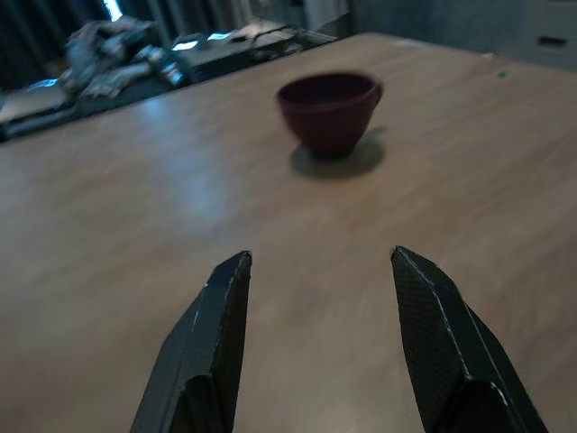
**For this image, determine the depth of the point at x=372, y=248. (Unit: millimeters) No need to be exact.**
259 mm

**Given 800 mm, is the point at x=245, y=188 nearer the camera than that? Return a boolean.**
True

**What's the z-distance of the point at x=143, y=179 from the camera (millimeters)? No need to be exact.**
400 mm

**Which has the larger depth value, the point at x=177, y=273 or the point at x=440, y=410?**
The point at x=177, y=273

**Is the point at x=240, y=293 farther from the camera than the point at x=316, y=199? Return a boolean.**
False

